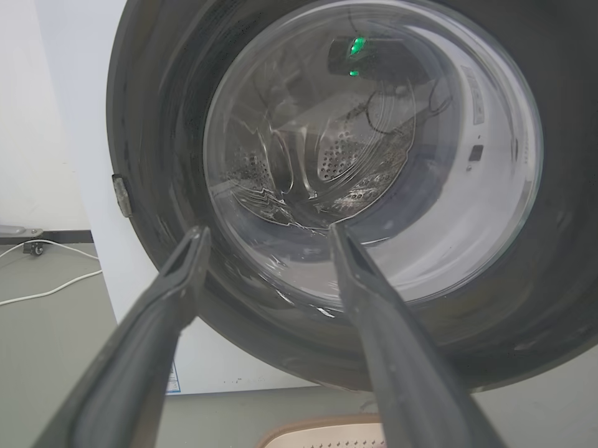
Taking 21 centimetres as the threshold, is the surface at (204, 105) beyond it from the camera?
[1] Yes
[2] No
1
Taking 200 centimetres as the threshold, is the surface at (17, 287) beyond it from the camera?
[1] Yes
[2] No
2
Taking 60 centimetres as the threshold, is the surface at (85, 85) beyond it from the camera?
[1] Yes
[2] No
2
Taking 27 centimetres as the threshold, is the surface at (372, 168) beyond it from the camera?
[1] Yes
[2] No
1
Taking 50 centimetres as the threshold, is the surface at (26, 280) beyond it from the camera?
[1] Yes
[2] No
1
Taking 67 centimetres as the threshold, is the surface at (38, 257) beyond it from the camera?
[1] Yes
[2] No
1
